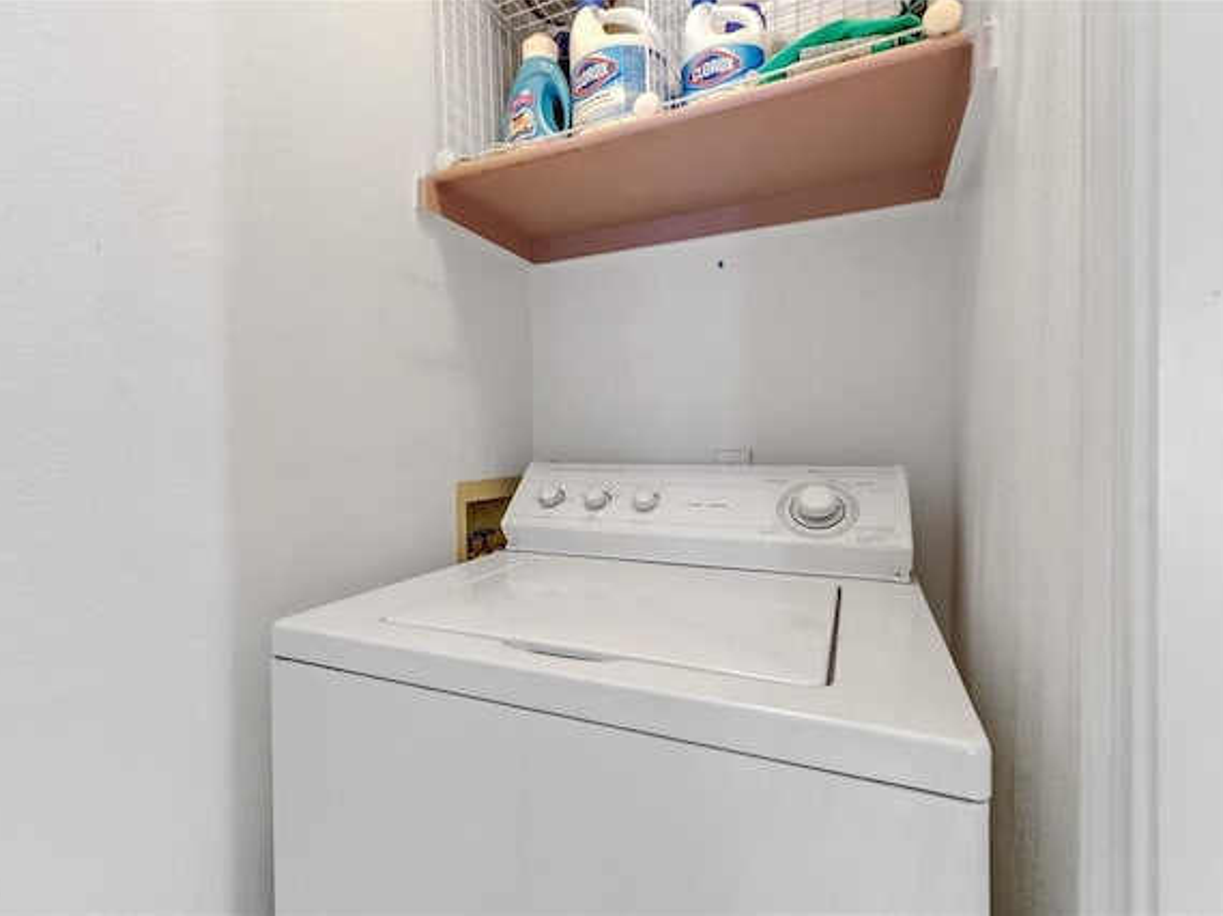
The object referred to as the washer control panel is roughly 23.9 inches long.
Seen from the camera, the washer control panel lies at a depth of 40.7 inches.
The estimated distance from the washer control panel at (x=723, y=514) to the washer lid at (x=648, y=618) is 12.6 inches.
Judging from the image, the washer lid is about 19.9 inches long.
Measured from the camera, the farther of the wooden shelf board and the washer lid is the wooden shelf board.
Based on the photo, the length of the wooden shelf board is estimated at 33.0 inches.
